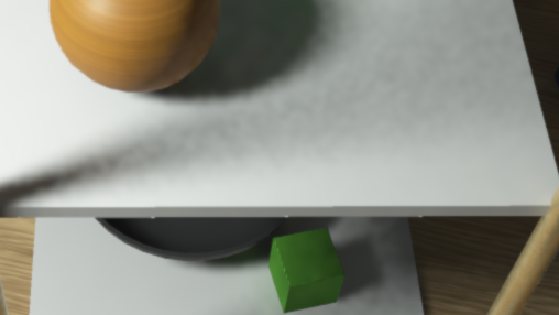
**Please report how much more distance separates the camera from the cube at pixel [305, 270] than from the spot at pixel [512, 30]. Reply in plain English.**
Relative to the spot at pixel [512, 30], the cube at pixel [305, 270] is further back by 152 mm.

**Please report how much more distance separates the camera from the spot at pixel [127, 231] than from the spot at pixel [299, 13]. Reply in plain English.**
Relative to the spot at pixel [299, 13], the spot at pixel [127, 231] is further back by 187 mm.

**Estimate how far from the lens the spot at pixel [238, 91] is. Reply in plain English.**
The image puts the spot at pixel [238, 91] at a depth of 504 mm.

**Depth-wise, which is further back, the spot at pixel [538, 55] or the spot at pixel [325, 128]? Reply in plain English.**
As for the spot at pixel [538, 55] and the spot at pixel [325, 128], the farther away is the spot at pixel [538, 55].

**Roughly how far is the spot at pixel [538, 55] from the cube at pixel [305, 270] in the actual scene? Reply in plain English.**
The segment joining the spot at pixel [538, 55] and the cube at pixel [305, 270] has a length of 317 mm.

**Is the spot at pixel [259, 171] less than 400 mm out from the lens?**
No

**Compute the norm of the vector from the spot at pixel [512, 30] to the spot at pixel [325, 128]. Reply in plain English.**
Taking depth into account, the spot at pixel [512, 30] and the spot at pixel [325, 128] are 118 mm apart.

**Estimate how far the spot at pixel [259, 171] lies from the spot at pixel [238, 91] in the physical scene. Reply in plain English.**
As the crow flies, the spot at pixel [238, 91] to the spot at pixel [259, 171] is 46 mm.

